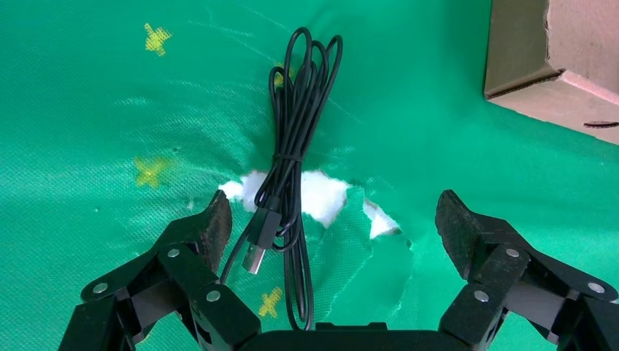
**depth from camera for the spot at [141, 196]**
149 millimeters

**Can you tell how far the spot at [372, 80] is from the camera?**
192 millimeters

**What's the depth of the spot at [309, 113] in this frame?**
161 millimeters

